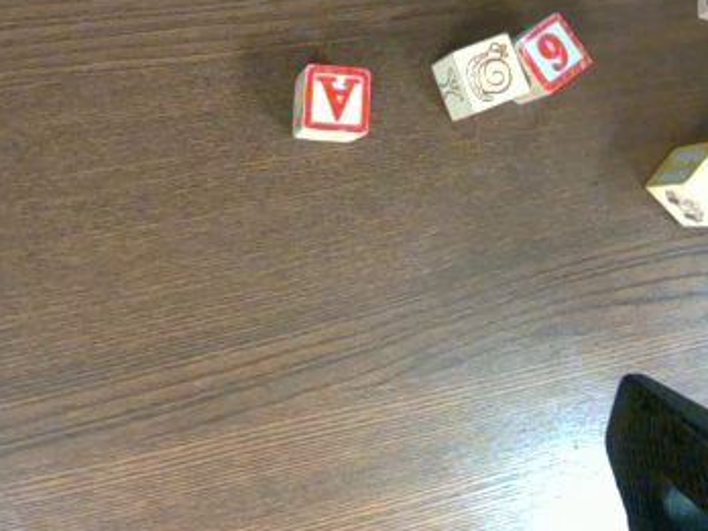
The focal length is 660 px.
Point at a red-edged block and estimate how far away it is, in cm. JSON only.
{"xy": [332, 92], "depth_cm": 29.4}
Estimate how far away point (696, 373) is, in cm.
34.7
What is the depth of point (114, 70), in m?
0.311
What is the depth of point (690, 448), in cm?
7.6
